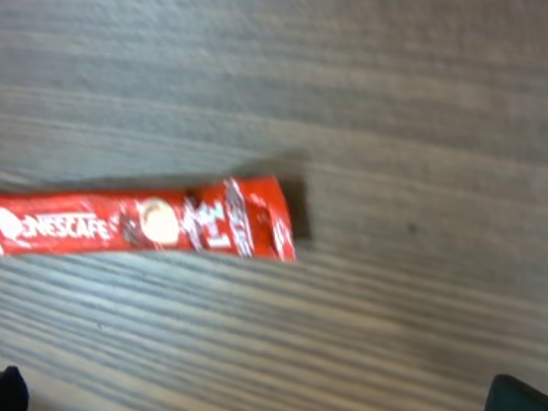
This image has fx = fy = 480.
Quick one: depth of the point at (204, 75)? 16.9 centimeters or so.
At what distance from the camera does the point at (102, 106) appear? The camera is 18.5 centimeters from the point at (102, 106).
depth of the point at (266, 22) The depth is 15.7 centimeters.
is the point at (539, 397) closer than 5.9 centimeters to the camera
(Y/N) N
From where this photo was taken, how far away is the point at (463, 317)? I'd say 17.4 centimeters.
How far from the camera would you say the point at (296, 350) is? Depth: 20.0 centimeters.
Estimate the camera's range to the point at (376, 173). The point at (376, 173) sits about 16.5 centimeters away.
